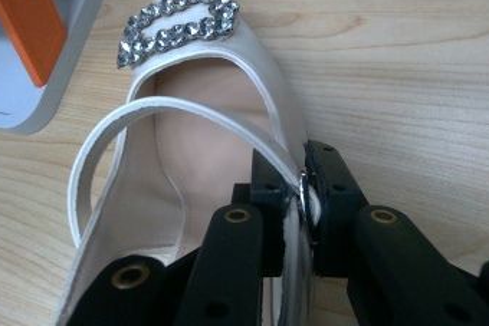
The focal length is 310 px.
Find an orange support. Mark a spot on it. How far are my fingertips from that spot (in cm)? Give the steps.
Where the fingertips would meet: pixel (286, 171), depth ~ 11.2 cm
Orange support: pixel (20, 2), depth ~ 17.0 cm
Forward = object depth - fingertip depth = 17.0 - 11.2 = 5.8 cm
Right of the fingertips ~ -14.1 cm
Down from the fingertips ~ -9.0 cm
Distance = sqrt(forward**2 + right**2 + down**2) = sqrt(5.8**2 + (-14.1)**2 + (-9.0)**2) = 17.7 cm
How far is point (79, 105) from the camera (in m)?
0.20
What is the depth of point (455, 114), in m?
0.14
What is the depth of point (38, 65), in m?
0.18
